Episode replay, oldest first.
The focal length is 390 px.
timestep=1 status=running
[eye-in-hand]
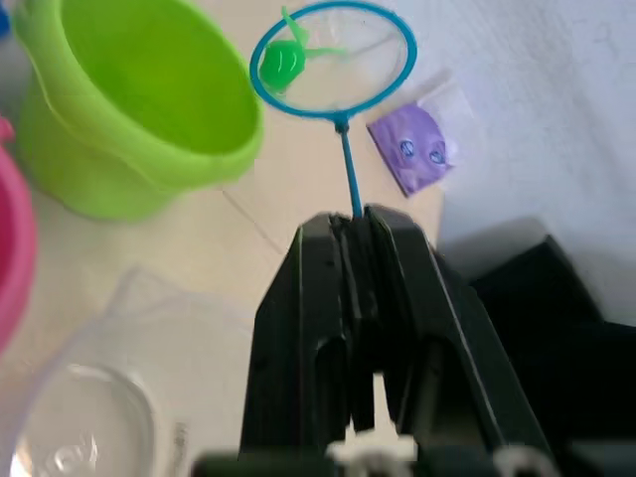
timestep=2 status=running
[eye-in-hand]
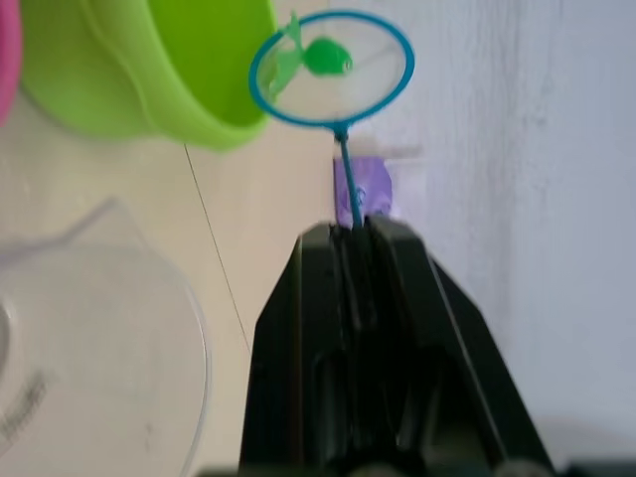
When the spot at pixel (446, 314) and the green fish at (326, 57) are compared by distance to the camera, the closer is the spot at pixel (446, 314).
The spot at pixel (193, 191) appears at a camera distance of 28 centimeters.
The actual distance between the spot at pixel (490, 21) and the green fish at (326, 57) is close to 55 centimeters.
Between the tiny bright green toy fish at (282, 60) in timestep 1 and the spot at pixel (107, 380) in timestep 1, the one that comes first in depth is the tiny bright green toy fish at (282, 60) in timestep 1.
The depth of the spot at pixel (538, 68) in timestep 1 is 61 centimeters.
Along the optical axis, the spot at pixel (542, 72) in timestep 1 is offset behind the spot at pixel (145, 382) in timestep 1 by 40 centimeters.
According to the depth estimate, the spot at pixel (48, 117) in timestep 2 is 17 centimeters from the camera.
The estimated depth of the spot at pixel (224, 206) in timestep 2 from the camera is 31 centimeters.
